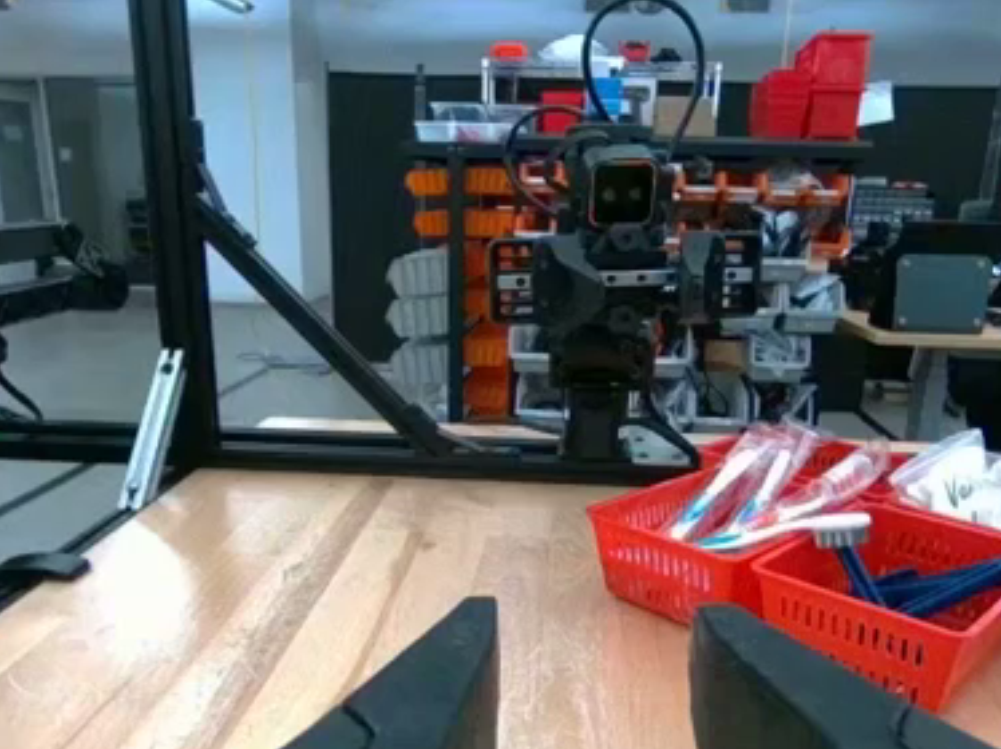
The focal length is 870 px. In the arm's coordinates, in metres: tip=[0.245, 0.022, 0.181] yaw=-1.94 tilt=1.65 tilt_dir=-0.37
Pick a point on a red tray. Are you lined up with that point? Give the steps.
Red tray: pixel (914, 654)
Spot straight below the gripper: below the image
Gap right in the image ≈ 0.187 m
Gap up in the image ≈ 0.268 m
Image right, in the arm's axes = (cos(yaw), sin(yaw)) = (cos(-1.94), sin(-1.94)) = (-0.361, -0.933)
Image up, in the arm's axes = (-sin(yaw), cos(yaw)) = (0.933, -0.361)
Move = gap right * image right + gap up * image up = 0.187 * (-0.361, -0.933) + 0.268 * (0.933, -0.361) = (0.183, -0.271) m
Target = tip + move = (0.245, 0.022) + (0.183, -0.271) = (0.428, -0.249) m
Length of the move = sqrt(0.183^2 + (-0.271)^2) = 0.327 m
Lined up (within 0.02 m)? 0.327 >= 0.02, so no
